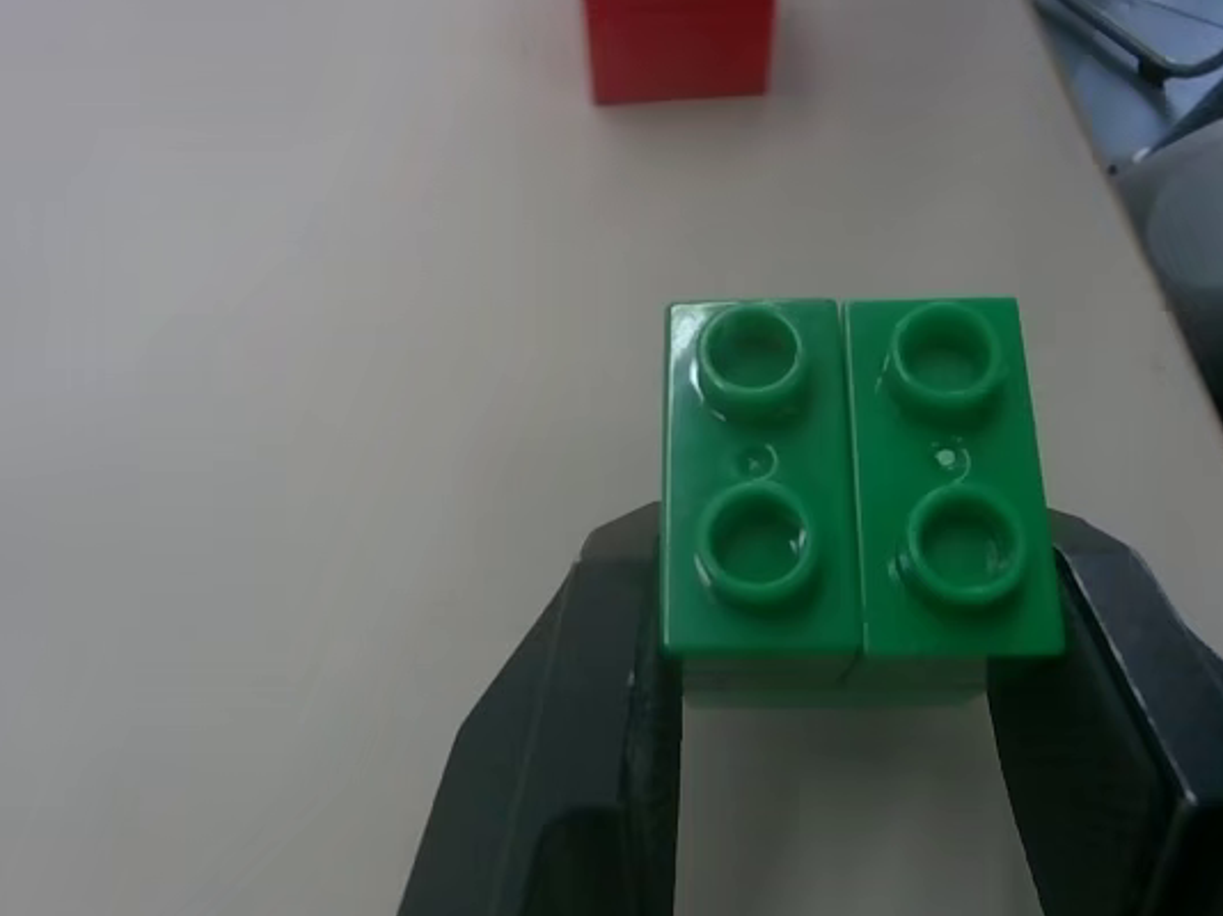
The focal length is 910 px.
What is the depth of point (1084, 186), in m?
0.150
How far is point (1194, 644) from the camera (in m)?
0.070
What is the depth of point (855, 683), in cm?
8.5
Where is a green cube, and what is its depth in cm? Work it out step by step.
Position in the image: (759, 543)
Endpoints: (664, 500), (850, 493)
Size in the image = √((850 − 664)² + (500 − 493)²) = 186 px
True size ≈ 1.6 cm
Distance = focal length × true size ÷ size in the image = 910 × 1.6 ÷ 186 = 7.8 cm
